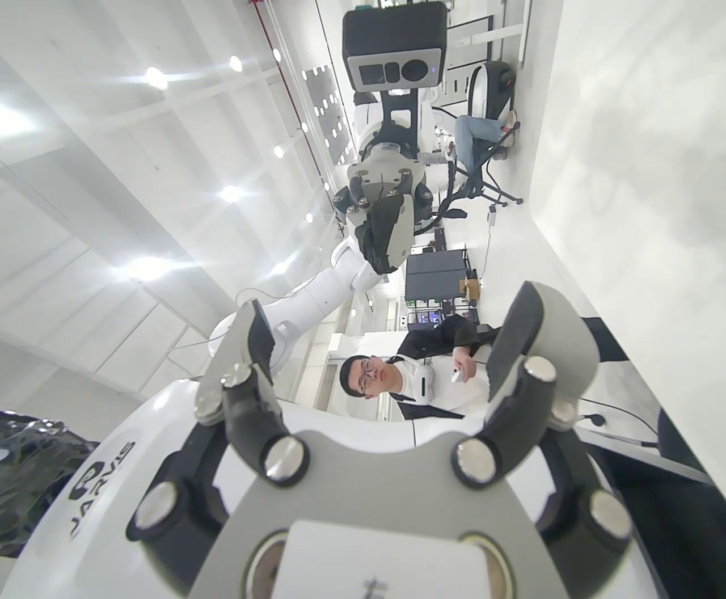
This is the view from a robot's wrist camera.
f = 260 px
larger camera distance the spot at [613, 189] or the spot at [128, 21] = spot at [128, 21]
larger camera distance the spot at [497, 144] or the spot at [590, 196] = spot at [497, 144]
larger camera distance the spot at [139, 287] or the spot at [299, 184] = spot at [299, 184]
the spot at [180, 276] camera distance (cm) = 367
d(the spot at [590, 196], the spot at [128, 21]) (cm) = 520
